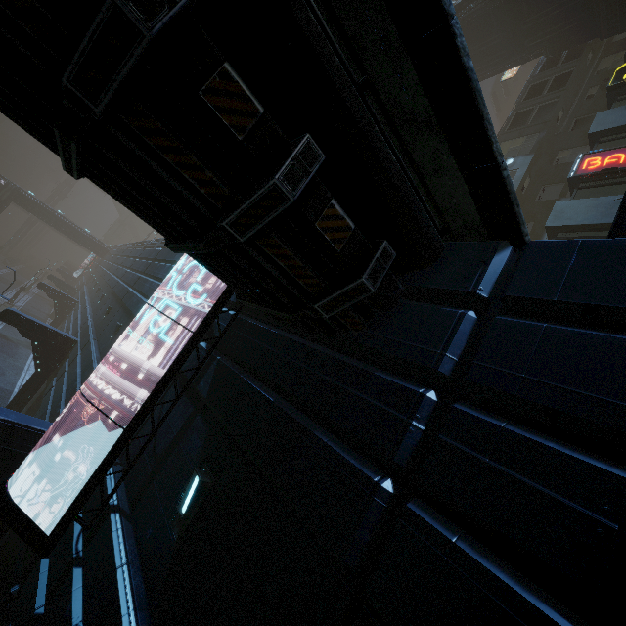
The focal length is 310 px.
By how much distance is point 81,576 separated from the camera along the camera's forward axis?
5.12m

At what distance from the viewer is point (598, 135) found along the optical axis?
15336 millimetres

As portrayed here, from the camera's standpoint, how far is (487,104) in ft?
128

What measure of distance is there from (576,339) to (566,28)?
30189 millimetres

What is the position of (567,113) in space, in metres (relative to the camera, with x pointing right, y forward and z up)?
(17.08, 20.98, 13.34)

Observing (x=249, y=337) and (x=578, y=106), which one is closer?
(x=249, y=337)

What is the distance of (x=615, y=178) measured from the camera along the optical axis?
13656 millimetres

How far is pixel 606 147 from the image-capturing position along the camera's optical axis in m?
14.8

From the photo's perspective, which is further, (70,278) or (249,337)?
(70,278)

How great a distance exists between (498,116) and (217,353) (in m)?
50.7

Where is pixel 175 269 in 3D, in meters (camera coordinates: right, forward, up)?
(-5.57, 12.70, 1.77)

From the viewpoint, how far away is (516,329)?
281 centimetres

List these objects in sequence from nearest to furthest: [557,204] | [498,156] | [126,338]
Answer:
[498,156] → [126,338] → [557,204]

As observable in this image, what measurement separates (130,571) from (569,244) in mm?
6847

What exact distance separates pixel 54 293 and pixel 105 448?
32.3 m

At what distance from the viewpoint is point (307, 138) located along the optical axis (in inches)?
104

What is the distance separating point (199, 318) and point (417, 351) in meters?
6.14

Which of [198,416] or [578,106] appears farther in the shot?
[578,106]

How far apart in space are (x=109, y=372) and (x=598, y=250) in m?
13.4

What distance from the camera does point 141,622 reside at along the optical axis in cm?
391

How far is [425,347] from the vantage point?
330 centimetres

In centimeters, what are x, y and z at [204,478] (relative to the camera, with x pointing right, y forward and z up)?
(-157, 454, -240)

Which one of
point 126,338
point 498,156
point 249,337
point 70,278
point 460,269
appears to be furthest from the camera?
point 70,278
